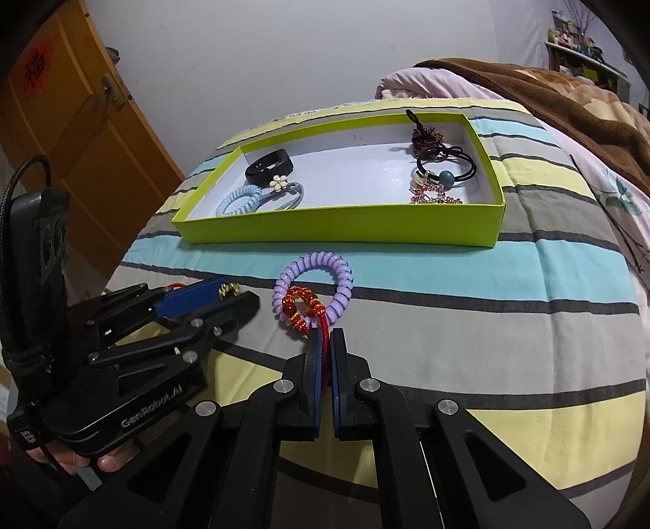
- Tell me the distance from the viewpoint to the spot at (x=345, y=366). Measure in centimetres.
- ~9.0 centimetres.
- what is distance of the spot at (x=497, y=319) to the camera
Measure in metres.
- ~0.107 metres.
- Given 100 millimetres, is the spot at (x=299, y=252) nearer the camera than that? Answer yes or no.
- No.
